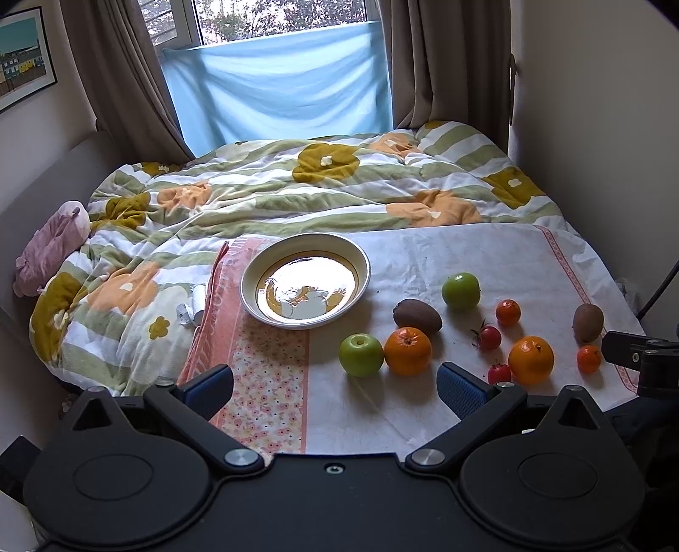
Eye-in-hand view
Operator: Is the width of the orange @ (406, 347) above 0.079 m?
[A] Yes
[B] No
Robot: B
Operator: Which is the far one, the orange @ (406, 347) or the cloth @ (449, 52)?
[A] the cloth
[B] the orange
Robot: A
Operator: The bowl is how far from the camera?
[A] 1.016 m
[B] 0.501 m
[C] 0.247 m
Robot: B
